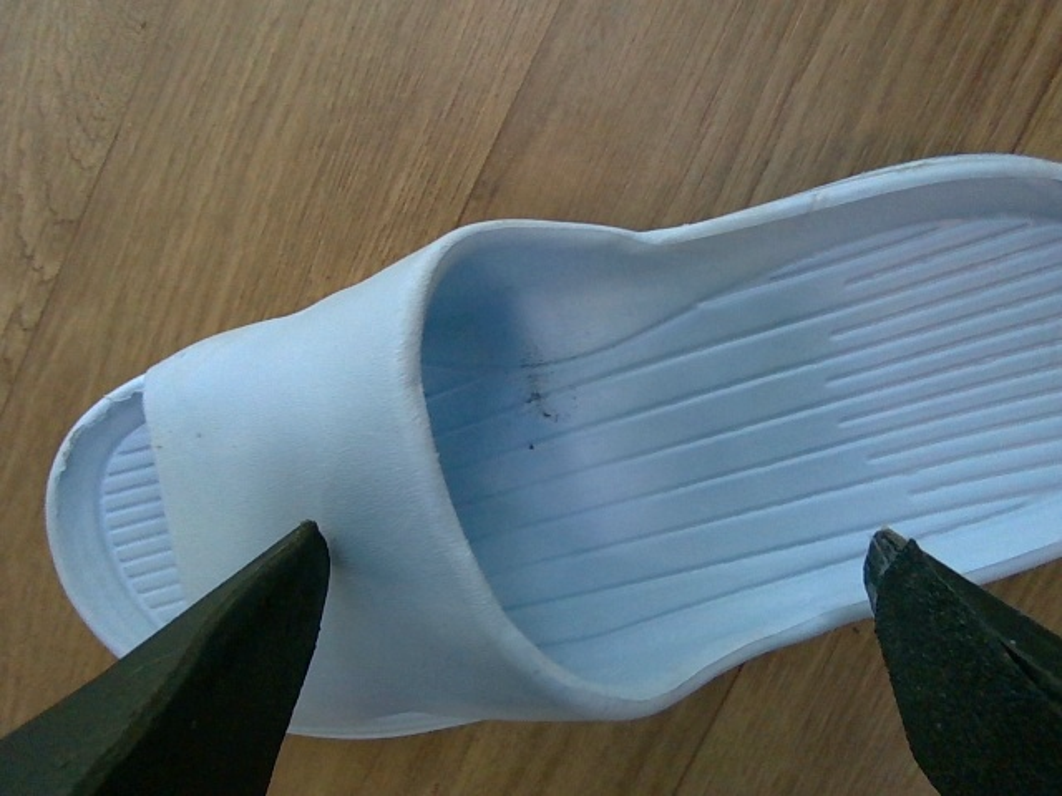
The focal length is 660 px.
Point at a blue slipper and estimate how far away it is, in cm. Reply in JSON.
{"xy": [664, 446], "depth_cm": 13.9}
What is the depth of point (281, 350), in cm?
10.9
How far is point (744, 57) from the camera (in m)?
0.149
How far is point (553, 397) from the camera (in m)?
0.143
